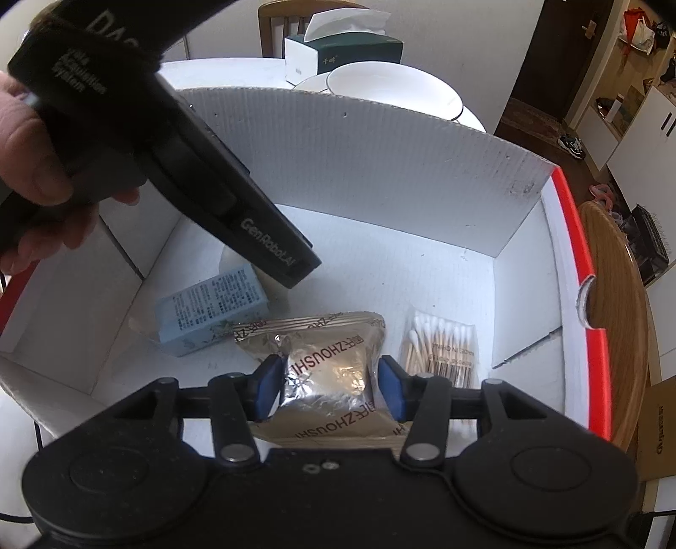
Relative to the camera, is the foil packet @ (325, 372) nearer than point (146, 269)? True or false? true
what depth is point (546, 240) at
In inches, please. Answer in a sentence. Looking through the camera, point (546, 240) is about 6.3 in away.
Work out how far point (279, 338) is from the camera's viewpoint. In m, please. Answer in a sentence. Point (279, 338) appears at a camera distance of 0.141 m.
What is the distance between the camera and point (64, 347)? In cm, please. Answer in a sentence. From the viewpoint of this photo, point (64, 347) is 13.8 cm away.
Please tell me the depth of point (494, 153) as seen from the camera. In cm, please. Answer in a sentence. Along the camera's viewing axis, point (494, 153) is 16.6 cm out.
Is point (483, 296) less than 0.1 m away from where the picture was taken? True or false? false
